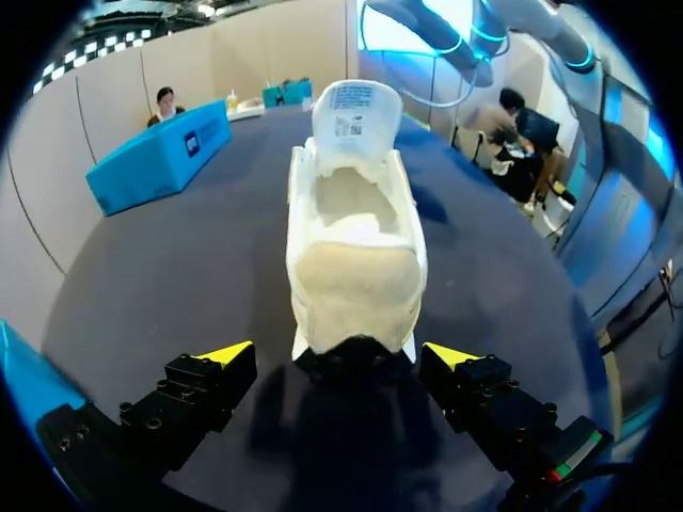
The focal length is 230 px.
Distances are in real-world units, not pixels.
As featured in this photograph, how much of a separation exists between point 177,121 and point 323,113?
38.8cm

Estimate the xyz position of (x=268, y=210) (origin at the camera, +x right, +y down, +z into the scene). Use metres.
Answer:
(-0.098, -0.069, 0.294)

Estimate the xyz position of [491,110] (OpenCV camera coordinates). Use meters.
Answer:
(1.227, -1.223, 1.206)

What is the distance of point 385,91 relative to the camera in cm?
13.8

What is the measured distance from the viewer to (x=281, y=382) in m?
0.150

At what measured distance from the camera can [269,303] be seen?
197mm

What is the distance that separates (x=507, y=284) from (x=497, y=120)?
187.7 centimetres

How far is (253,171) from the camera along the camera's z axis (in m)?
0.387

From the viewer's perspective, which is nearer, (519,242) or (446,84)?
(519,242)

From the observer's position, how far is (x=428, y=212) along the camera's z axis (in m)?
0.289

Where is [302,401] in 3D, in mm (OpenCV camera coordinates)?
(-27, 103, 141)

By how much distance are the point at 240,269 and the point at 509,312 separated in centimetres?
28.8

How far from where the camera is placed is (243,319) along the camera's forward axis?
0.185m

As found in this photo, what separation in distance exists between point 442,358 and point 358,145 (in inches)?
6.79

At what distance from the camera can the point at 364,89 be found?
136mm

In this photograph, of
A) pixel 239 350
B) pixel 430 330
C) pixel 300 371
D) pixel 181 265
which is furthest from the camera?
pixel 181 265

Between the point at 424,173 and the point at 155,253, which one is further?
the point at 424,173

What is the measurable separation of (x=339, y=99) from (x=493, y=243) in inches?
9.87

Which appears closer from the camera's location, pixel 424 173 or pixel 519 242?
pixel 519 242

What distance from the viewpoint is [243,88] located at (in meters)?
1.723

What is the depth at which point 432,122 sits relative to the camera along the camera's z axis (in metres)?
1.722

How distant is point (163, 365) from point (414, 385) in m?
0.222

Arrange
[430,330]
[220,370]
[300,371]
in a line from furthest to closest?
[430,330] → [300,371] → [220,370]
